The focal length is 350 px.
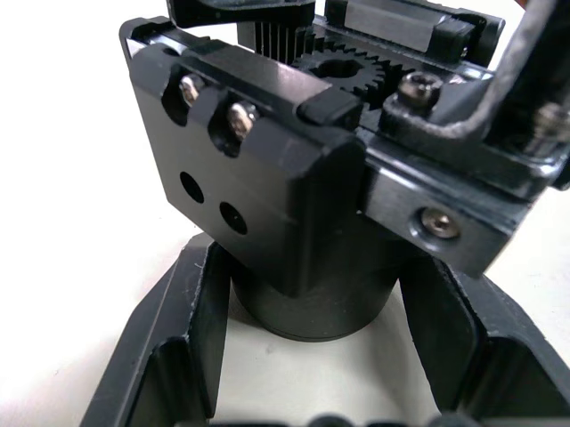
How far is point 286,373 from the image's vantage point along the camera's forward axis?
86 millimetres

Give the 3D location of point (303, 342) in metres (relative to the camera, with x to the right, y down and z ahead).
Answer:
(0.005, 0.033, 0.089)

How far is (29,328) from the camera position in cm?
8.9

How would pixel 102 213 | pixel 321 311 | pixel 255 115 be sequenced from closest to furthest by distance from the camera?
pixel 255 115 → pixel 321 311 → pixel 102 213

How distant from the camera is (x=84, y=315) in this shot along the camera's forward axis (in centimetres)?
9.2

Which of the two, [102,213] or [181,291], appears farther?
[102,213]

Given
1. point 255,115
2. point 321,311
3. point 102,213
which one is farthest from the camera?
point 102,213

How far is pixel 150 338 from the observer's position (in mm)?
58

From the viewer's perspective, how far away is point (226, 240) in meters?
0.062

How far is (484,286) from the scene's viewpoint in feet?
0.214

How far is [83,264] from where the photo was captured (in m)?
0.102

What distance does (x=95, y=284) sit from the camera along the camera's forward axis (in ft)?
0.322

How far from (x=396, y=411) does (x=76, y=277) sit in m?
0.092

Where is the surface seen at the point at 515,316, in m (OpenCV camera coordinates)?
(0.040, 0.018, 0.060)

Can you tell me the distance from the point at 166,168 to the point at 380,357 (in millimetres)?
68

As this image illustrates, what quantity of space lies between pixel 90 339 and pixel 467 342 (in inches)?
3.39

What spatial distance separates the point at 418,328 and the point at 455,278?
1.9 centimetres

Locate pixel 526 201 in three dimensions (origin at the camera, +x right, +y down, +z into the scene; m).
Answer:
(0.032, -0.001, 0.047)

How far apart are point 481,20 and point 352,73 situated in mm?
25

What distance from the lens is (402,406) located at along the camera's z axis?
0.081 m

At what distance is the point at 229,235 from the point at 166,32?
0.131ft

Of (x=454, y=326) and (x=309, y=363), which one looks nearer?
(x=454, y=326)
